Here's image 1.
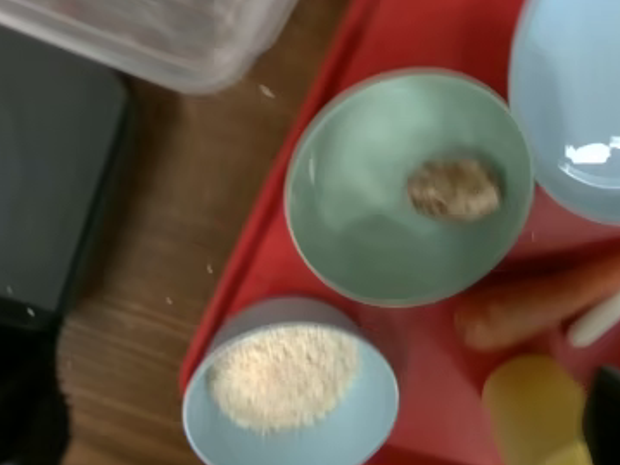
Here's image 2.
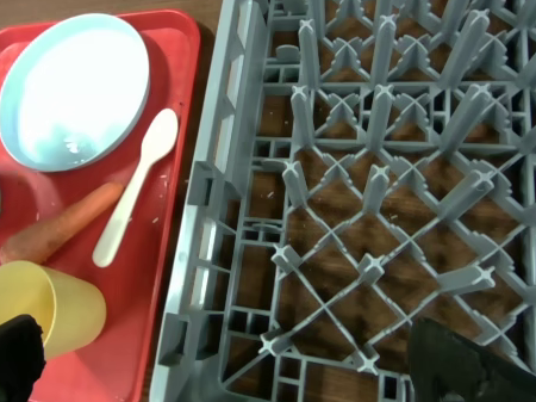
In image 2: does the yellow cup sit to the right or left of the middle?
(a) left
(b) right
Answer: (a)
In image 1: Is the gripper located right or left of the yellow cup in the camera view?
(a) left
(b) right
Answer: (a)
